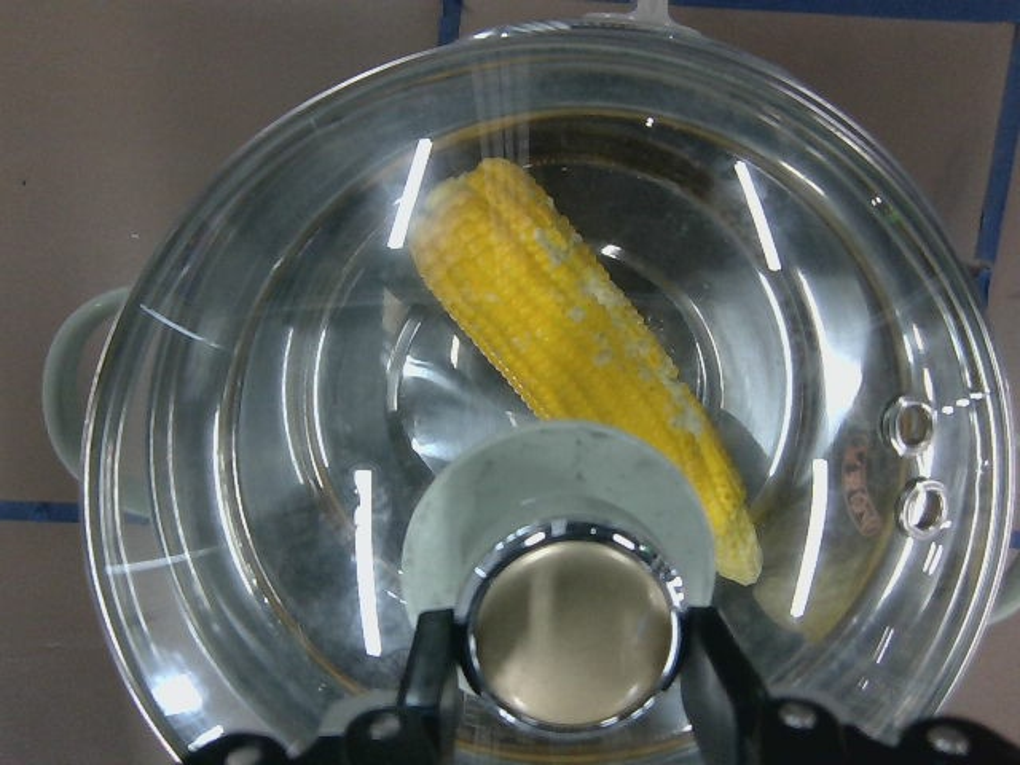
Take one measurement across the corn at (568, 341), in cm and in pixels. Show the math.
Real size: about 17.7 cm
Endpoints: (441, 184), (758, 575)
Size in the image = sqrt((758 - 441)^2 + (575 - 184)^2) = 503 px
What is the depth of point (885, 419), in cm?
22.6
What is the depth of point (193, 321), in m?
0.20
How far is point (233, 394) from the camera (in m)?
0.21
